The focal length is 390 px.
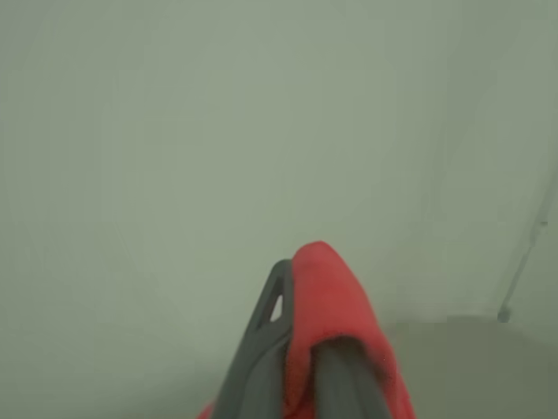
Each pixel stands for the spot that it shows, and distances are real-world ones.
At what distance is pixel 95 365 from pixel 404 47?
0.589 meters

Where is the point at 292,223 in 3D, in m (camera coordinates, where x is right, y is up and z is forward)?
(0.017, -0.020, 0.538)

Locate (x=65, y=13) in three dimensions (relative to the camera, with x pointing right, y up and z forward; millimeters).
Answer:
(-163, 149, 294)

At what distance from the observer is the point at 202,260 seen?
485 mm

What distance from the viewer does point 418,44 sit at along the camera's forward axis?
22.27 inches

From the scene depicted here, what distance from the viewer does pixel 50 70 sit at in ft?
0.999

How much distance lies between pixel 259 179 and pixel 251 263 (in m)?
0.122

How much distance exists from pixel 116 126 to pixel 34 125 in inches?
2.48

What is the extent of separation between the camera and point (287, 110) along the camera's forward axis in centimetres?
45.6

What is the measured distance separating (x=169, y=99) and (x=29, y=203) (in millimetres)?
152

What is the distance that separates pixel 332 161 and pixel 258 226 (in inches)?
5.71

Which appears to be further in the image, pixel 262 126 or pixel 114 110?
pixel 262 126

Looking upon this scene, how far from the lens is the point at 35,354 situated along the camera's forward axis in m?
0.424

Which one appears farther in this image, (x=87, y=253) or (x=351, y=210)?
(x=351, y=210)

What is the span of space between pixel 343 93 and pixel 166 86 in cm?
24.4

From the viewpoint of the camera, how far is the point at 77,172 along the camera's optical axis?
35.1 centimetres

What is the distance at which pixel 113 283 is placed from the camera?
0.428 meters

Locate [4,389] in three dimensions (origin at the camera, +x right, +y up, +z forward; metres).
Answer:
(-0.296, -0.194, 0.421)

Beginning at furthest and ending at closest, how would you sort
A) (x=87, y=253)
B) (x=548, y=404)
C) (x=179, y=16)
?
1. (x=548, y=404)
2. (x=87, y=253)
3. (x=179, y=16)

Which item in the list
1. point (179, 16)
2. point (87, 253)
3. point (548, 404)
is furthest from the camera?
point (548, 404)

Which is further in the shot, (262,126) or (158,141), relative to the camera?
(262,126)

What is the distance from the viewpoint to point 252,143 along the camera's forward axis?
44.5 cm

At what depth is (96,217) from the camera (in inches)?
14.91
